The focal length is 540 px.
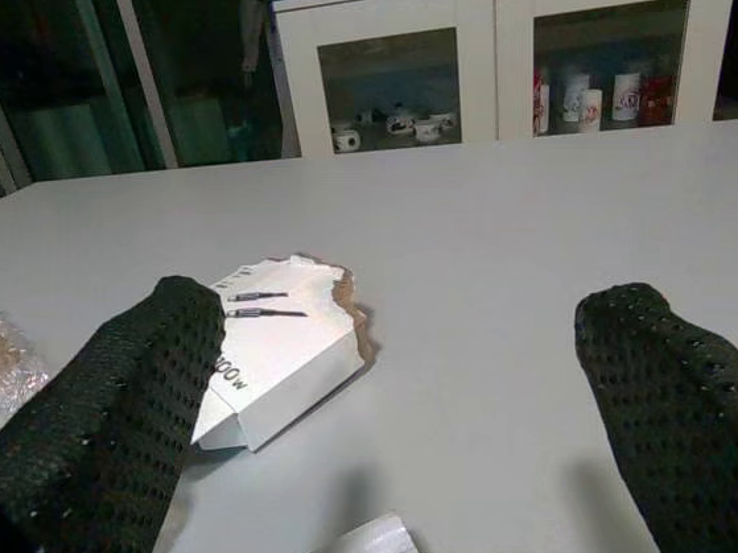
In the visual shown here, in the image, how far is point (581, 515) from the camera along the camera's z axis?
0.157 metres

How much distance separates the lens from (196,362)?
88mm

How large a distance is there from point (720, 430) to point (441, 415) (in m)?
0.145

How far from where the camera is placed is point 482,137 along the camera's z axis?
35.85 inches

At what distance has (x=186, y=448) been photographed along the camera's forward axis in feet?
0.277

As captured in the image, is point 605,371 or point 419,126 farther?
point 419,126

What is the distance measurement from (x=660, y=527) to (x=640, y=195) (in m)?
0.345

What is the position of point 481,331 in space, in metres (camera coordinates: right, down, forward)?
(0.052, 0.026, 0.249)

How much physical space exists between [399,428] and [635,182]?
0.303m

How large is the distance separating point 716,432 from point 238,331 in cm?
19.9

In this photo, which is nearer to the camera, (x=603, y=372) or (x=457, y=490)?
(x=603, y=372)

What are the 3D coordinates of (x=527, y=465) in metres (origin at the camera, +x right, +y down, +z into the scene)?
(0.052, 0.062, 0.175)

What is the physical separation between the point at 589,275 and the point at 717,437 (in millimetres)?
232

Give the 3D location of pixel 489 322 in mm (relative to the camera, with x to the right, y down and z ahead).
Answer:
(57, 22, 255)

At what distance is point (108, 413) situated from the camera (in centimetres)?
6.1

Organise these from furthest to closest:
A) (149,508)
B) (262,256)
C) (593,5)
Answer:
(593,5)
(262,256)
(149,508)

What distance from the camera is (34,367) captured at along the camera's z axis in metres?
0.236

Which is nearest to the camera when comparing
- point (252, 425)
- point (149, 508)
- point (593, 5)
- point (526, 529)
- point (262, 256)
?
point (149, 508)

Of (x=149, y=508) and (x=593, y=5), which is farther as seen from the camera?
(x=593, y=5)

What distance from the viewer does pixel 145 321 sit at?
0.257 feet

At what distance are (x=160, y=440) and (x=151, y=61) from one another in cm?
141.0

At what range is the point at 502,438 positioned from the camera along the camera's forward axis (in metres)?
0.187

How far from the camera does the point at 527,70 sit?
85.8 centimetres
